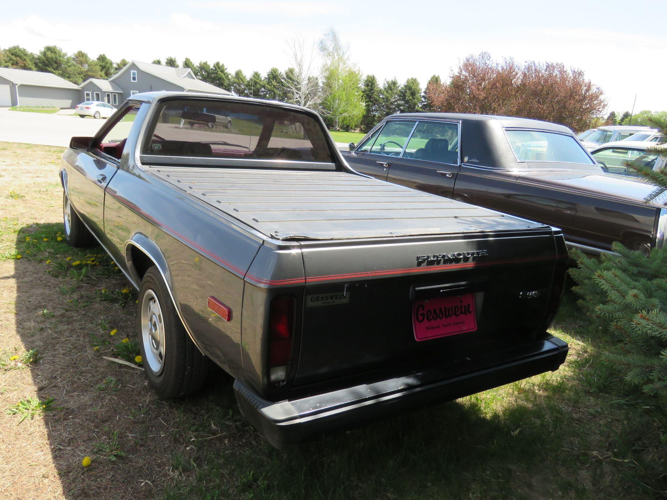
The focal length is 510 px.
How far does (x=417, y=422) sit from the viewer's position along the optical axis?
2908mm

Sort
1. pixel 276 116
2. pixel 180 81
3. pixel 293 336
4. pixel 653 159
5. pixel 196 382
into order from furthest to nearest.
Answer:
pixel 180 81, pixel 653 159, pixel 276 116, pixel 196 382, pixel 293 336

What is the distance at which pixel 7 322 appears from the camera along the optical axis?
3657 millimetres

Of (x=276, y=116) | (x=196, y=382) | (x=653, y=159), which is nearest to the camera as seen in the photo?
(x=196, y=382)

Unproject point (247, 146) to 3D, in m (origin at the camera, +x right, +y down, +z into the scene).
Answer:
(-0.67, -0.80, 3.90)

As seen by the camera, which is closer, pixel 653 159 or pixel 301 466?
pixel 301 466

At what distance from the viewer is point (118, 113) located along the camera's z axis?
408 cm

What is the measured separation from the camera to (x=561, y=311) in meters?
4.66

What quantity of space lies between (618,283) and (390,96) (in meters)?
70.6

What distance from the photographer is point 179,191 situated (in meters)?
2.65

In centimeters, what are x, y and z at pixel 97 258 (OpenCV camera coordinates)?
(-238, 9, 502)

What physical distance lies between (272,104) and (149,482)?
9.31 feet

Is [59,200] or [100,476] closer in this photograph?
[100,476]

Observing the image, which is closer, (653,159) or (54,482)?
(54,482)

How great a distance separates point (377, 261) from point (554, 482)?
1.52 metres

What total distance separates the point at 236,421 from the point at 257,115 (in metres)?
2.30

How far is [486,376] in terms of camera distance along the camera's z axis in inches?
94.0

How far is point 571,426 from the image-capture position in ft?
9.94

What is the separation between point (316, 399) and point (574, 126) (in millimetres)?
28069

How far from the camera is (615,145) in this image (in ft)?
26.0

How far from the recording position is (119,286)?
174 inches

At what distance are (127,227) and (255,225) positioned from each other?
1428 millimetres

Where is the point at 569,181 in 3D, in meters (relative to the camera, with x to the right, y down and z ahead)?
(2.16, -0.63, 4.78)
